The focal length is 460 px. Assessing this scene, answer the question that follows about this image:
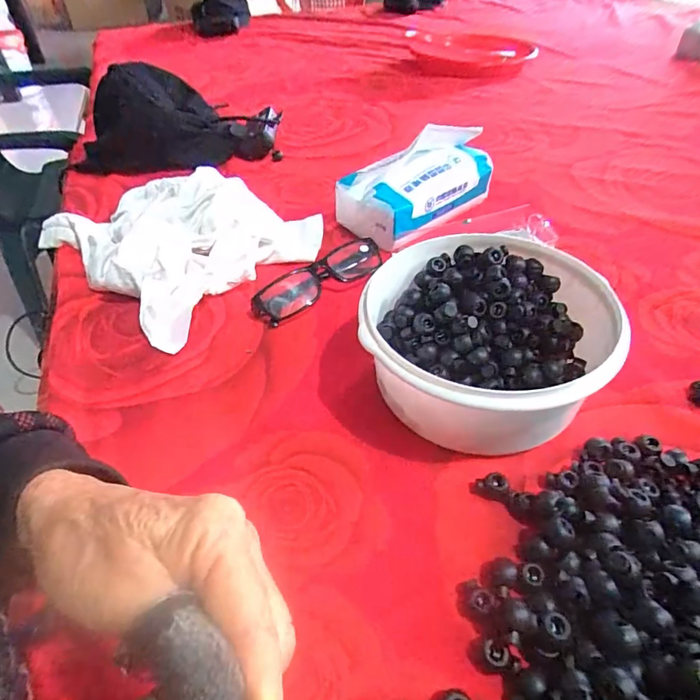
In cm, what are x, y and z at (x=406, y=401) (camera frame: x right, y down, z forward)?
(3.7, 3.4, 30.5)

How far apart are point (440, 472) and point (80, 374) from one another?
294mm

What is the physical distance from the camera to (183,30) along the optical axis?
50.33 inches

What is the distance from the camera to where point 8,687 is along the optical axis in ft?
0.652

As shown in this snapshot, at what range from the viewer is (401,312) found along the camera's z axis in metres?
0.342

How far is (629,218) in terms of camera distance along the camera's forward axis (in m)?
0.506

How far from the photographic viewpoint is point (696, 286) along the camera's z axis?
1.371 ft

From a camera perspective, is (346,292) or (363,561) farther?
(346,292)

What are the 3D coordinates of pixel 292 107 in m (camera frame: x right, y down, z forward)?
(-0.103, -0.432, 0.828)

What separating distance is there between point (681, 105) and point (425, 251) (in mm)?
699

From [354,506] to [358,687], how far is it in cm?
9.2

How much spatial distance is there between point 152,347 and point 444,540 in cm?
27.5

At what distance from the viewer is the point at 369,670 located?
228 mm

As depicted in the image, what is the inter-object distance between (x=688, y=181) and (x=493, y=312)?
1.392 ft

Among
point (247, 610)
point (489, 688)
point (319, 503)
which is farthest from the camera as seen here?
point (319, 503)

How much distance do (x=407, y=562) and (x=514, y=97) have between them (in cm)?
86.4

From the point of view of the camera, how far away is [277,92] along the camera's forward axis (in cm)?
88.4

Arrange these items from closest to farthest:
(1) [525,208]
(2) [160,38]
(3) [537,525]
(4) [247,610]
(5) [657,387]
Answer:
1. (4) [247,610]
2. (3) [537,525]
3. (5) [657,387]
4. (1) [525,208]
5. (2) [160,38]

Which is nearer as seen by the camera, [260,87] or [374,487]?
[374,487]

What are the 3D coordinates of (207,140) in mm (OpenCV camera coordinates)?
(-207, -303, 673)

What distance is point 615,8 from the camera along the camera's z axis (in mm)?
1383

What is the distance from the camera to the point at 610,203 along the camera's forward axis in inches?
20.81
